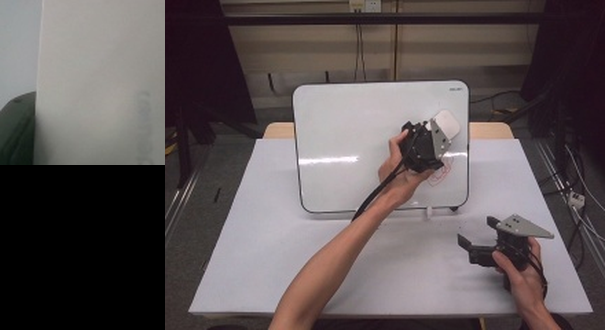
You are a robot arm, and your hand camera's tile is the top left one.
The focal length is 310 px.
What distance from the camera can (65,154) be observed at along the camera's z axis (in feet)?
0.26

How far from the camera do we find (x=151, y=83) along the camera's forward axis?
84 millimetres

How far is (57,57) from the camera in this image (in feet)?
0.29

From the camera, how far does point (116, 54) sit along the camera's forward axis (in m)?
0.09

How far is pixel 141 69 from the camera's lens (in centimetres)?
8.5

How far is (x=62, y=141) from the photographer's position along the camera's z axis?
8.0 cm

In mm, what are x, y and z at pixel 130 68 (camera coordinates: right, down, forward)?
(14, -4, 86)

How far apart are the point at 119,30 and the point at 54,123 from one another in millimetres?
33

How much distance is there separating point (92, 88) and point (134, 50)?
0.055 ft

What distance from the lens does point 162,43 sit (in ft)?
0.29

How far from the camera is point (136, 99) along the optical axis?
0.270 ft

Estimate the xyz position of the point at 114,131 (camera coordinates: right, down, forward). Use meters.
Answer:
(0.009, 0.013, 0.079)

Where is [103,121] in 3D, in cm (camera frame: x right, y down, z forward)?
(0.6, 1.0, 8.1)

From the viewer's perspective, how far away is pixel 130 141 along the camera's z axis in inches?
3.09
